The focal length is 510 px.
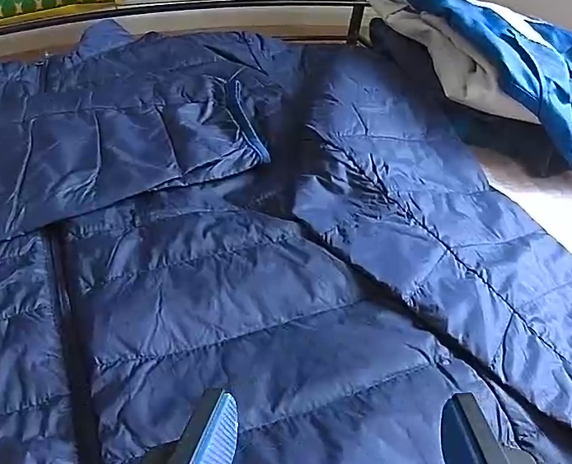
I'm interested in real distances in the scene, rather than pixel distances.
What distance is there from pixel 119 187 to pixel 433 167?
23.9 centimetres

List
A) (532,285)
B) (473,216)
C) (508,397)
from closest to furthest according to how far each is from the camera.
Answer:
1. (508,397)
2. (532,285)
3. (473,216)

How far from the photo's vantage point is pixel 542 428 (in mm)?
223

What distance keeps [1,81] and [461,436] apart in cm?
51.6

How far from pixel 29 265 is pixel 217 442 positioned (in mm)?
234

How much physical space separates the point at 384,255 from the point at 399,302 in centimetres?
3.3

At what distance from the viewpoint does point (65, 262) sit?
28.4 centimetres

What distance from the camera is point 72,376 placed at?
9.09 inches

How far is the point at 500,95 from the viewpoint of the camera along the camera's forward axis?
1.361ft

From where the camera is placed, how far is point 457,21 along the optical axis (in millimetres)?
431

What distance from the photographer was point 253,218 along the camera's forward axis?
31.7 centimetres

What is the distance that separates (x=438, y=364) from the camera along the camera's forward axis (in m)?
0.245

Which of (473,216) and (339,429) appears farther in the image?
(473,216)

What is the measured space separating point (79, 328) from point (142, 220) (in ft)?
0.293

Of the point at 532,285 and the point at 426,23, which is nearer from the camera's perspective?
the point at 532,285

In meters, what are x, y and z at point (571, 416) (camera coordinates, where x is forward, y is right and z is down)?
(0.223, 0.149, 0.095)

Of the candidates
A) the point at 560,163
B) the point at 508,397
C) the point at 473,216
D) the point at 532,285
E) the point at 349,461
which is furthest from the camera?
the point at 560,163

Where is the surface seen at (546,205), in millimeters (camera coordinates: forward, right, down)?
(427, 240, -29)

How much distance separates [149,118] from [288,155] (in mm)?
122

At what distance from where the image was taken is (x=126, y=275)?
27.1 cm

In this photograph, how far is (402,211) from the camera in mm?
325

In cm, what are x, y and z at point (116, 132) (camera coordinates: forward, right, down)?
(37.9, -13.3, -7.9)
